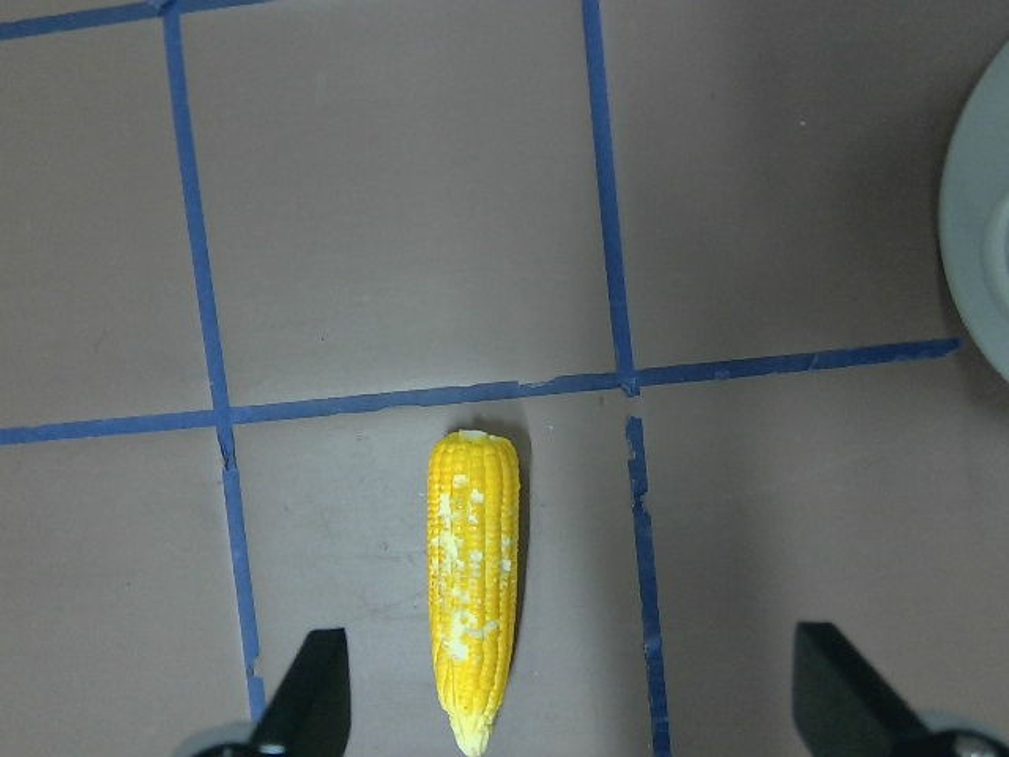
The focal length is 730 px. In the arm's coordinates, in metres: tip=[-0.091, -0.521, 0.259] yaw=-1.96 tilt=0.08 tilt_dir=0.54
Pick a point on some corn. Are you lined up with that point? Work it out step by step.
Corn: at (475, 464)
Where the gripper would land: (558, 452)
Gap right in the picture ≈ -0.044 m
Gap up in the picture ≈ 0.001 m
Picture right, in the arm's axes = (cos(yaw), sin(yaw)) = (cos(-1.96), sin(-1.96)) = (-0.379, -0.925)
Picture up, in the arm's axes = (-sin(yaw), cos(yaw)) = (0.925, -0.379)
Move = gap right · picture right + gap up · picture up = -0.044 · (-0.379, -0.925) + 0.001 · (0.925, -0.379) = (0.018, 0.040) m
New position = tip + move = (-0.091, -0.521) + (0.018, 0.040) = (-0.073, -0.481) m
Length of the move = √(0.018² + 0.040²) = 0.044 m
Lined up (within 0.02 m)? 0.044 ≥ 0.02, so no
